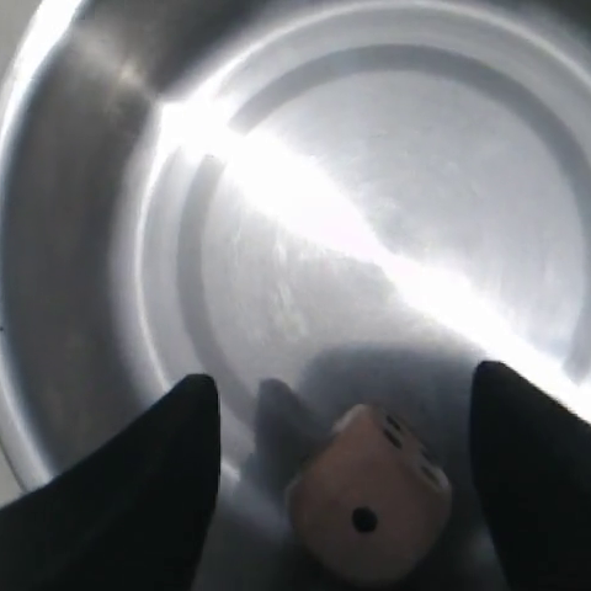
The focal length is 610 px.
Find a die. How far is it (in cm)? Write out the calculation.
Location: (368, 499)
Opposite edges: (324, 564), (418, 439)
Size in the image = sqrt((418 - 324)^2 + (564 - 439)^2) = 156 px
Physical size: about 3.4 cm
Distance = focal length * physical size / size in the image = 610 * 3.4 / 156 = 13.3 cm
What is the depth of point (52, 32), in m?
0.136
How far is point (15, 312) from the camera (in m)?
0.137
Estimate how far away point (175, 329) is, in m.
0.167
